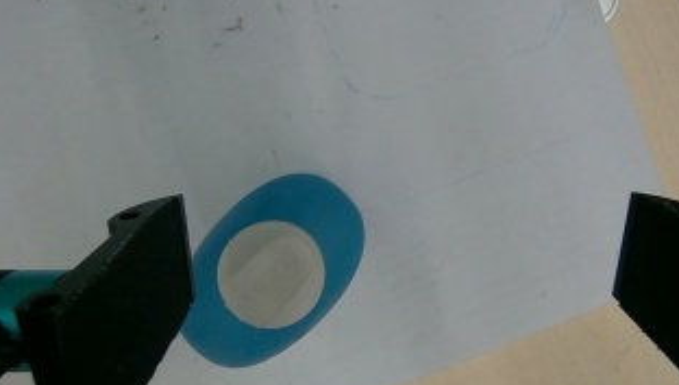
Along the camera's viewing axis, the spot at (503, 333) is 35 cm out.
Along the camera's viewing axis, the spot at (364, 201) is 34 cm out.
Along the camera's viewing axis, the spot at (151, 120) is 33 cm out.
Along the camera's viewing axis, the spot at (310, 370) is 34 cm out.
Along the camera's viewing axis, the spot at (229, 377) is 34 cm out.
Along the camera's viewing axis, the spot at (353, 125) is 34 cm out.
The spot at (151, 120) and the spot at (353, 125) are 14 cm apart.
